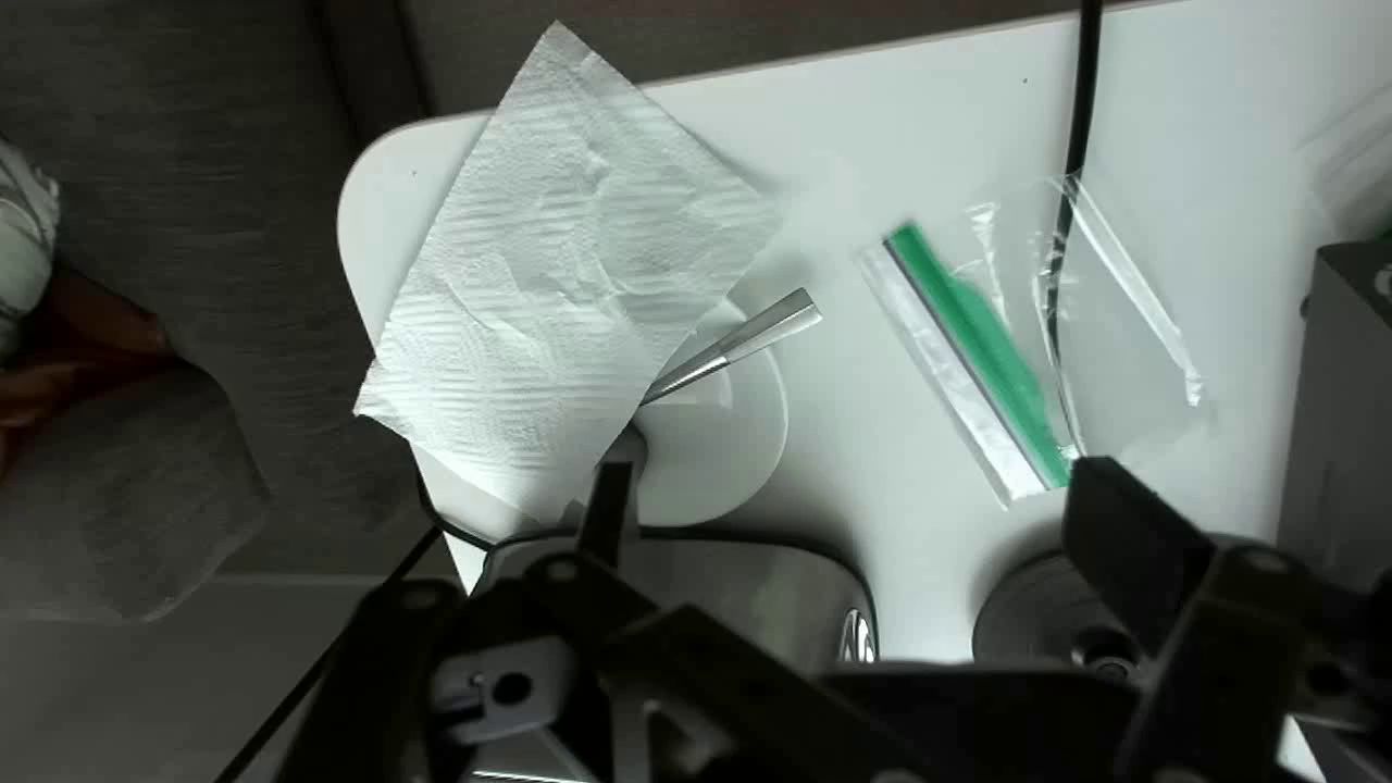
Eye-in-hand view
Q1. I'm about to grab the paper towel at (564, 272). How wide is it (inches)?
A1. roughly 6.3 inches

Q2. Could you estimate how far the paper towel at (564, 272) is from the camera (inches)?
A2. Close to 17.1 inches.

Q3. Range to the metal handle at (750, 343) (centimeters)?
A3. The metal handle at (750, 343) sits about 42.9 centimeters away.

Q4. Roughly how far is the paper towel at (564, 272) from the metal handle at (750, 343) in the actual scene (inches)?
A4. They're about 4.3 inches apart.

